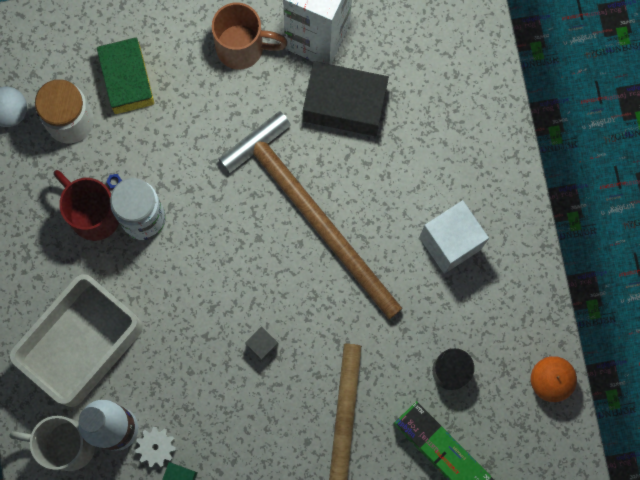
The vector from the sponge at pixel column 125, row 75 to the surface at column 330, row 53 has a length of 0.29m.
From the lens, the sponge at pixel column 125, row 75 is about 1.98m away.
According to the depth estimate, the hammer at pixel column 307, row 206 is 1.97m from the camera.
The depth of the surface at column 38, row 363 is 1.95m.
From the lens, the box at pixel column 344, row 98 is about 1.96m away.
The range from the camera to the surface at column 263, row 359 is 1.95m.
